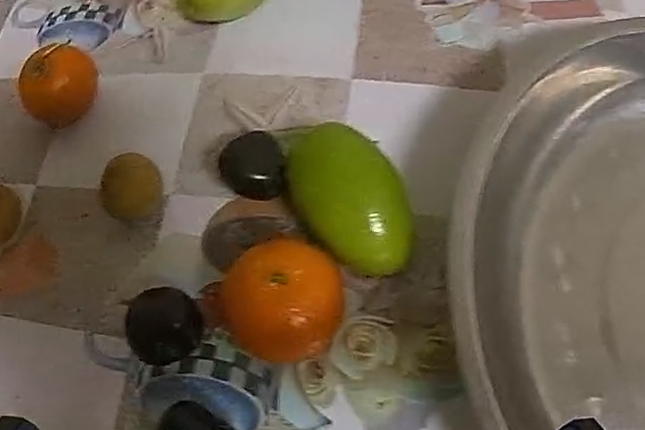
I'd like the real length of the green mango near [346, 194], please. 5.7 cm
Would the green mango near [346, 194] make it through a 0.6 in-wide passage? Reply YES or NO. NO
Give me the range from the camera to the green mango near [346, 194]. 19.5 cm
